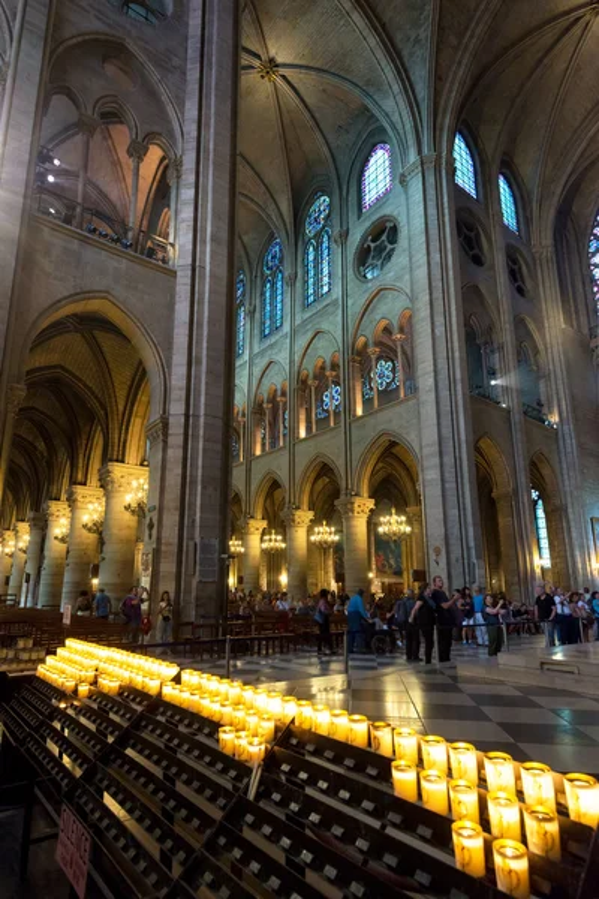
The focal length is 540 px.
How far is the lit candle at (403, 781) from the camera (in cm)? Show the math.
Opposite edges: (405, 761), (405, 799)
Real size: about 14.5 cm
Apparent size = 799 - 761 = 38 px
Depth = focal length * real size / apparent size = 540 * 14.5 / 38 = 206.1 cm
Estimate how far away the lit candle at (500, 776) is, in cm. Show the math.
Opposite edges: (500, 752), (500, 791)
Real size: about 14.6 cm
Apparent size = 791 - 752 = 39 px
Depth = focal length * real size / apparent size = 540 * 14.6 / 39 = 202.2 cm
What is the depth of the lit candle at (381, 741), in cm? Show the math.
Opposite edges: (384, 721), (385, 756)
Real size: about 16.3 cm
Apparent size = sqrt((385 - 384)^2 + (756 - 721)^2) = 35 px
Depth = focal length * real size / apparent size = 540 * 16.3 / 35 = 251.5 cm
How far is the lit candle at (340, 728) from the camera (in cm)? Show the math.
Opposite edges: (339, 710), (339, 740)
Real size: about 15.1 cm
Apparent size = 740 - 710 = 30 px
Depth = focal length * real size / apparent size = 540 * 15.1 / 30 = 271.8 cm
